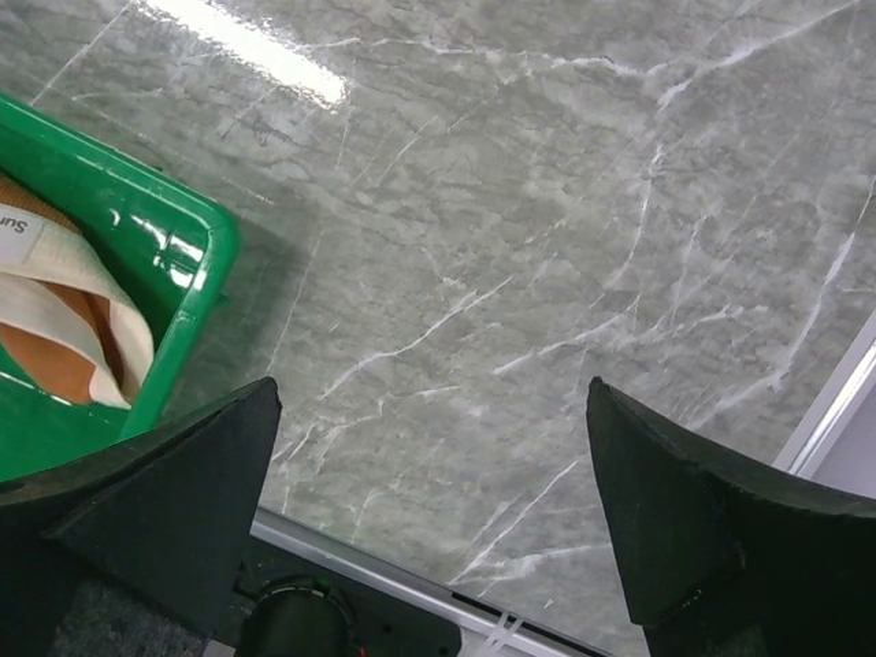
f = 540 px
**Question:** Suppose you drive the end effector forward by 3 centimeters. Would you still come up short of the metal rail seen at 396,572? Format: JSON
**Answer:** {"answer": false}

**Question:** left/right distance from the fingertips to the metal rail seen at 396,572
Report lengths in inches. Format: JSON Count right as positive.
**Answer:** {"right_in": -1.1}

